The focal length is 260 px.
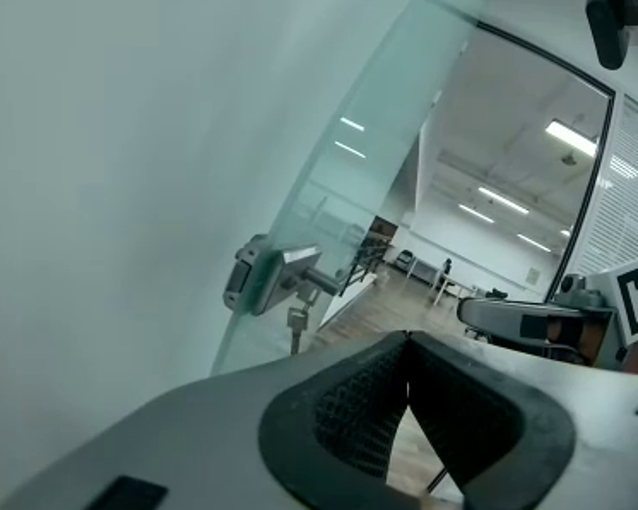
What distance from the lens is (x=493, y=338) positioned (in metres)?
0.178

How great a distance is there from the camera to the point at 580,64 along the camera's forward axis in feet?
1.784

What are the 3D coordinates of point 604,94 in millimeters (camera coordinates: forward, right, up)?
(547, 1240, 703)

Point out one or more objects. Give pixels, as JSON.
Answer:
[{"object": "lock plate", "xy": [255, 278]}]

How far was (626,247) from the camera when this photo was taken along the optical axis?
0.590 meters

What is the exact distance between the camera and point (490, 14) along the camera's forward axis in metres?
0.672

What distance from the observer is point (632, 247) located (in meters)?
0.580

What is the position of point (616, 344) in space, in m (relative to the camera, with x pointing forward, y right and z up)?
(0.114, 0.218, -0.086)

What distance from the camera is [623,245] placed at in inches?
23.46

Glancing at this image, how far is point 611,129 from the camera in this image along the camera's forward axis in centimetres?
54.6

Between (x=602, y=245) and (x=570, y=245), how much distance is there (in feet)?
0.543

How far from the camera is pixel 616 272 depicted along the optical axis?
0.116 m
